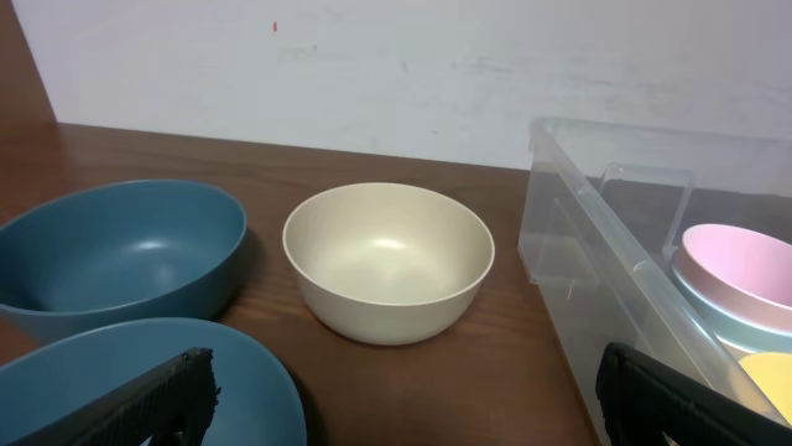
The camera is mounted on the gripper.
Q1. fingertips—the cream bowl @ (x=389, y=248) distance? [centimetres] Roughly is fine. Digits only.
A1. 30

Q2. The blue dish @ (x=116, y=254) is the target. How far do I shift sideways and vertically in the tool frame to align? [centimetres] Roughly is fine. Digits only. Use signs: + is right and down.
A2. [-25, 11]

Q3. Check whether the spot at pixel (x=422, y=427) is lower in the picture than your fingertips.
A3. yes

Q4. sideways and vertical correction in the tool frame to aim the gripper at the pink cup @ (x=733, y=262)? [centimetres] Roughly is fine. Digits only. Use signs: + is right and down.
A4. [21, 6]

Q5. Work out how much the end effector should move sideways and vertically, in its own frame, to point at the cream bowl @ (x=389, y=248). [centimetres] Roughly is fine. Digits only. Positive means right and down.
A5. [-1, 13]

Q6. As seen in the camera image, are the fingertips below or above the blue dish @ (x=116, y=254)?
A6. below

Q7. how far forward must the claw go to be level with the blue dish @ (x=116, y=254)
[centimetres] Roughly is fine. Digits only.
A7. 24

